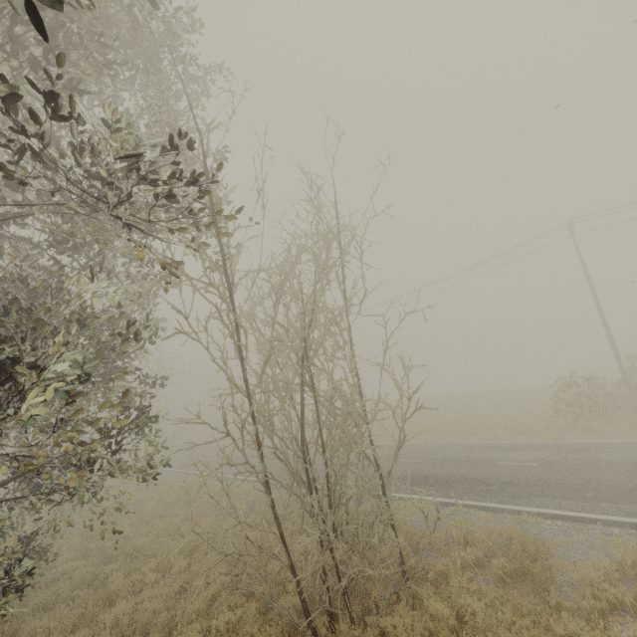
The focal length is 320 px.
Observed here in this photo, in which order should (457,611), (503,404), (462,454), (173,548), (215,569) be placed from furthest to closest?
(503,404) > (462,454) > (173,548) > (215,569) > (457,611)

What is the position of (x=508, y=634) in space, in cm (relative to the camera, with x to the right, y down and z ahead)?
(343, 571, 575)

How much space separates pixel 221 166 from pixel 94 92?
233 inches

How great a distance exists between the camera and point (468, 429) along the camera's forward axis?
19781 millimetres

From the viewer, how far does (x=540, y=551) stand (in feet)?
26.3

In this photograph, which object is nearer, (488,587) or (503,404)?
(488,587)

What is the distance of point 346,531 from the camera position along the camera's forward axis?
779 centimetres

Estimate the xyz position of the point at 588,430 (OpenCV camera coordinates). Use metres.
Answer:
(13.92, 5.77, 16.41)

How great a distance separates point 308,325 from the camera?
8328 mm

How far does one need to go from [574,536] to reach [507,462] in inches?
210

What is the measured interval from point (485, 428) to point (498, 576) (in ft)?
46.0

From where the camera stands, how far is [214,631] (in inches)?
274

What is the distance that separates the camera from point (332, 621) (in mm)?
6270

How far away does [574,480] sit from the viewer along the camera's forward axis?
10.8m

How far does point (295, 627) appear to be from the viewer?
6852 millimetres

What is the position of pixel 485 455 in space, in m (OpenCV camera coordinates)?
(7.79, 6.39, 14.88)

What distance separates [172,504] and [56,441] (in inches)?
610

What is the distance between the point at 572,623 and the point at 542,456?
959 cm

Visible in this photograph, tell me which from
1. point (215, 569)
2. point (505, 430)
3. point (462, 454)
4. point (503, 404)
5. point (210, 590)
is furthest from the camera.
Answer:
point (503, 404)

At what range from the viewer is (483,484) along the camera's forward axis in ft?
39.2

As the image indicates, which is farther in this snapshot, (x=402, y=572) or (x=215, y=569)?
(x=215, y=569)

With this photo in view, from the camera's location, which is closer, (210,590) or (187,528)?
(210,590)

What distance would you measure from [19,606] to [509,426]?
74.8ft
